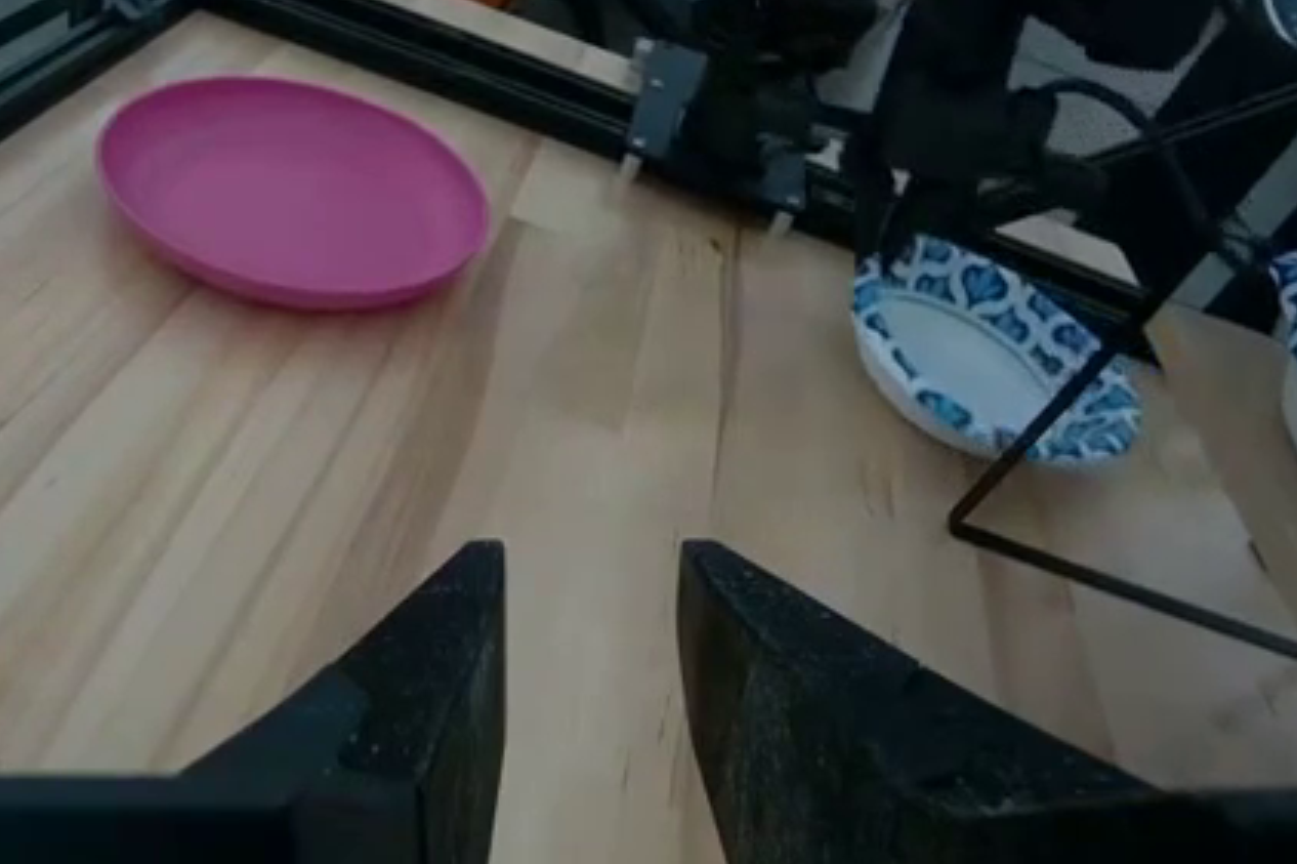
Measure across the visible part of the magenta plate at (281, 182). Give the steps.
Physical size: about 19.4 cm
Opposite edges: (100, 151), (484, 237)
Size in the image = sqrt((484 - 100)^2 + (237 - 151)^2) = 394 px
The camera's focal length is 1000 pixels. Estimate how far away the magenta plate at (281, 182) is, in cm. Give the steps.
Depth = focal length * physical size / size in the image = 1000 * 19.4 / 394 = 49.2 cm
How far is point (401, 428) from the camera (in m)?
0.433
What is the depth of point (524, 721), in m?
0.346
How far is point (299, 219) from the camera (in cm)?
51.5
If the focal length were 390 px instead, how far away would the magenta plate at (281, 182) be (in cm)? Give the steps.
Depth = focal length * physical size / size in the image = 390 * 19.4 / 394 = 19.2 cm
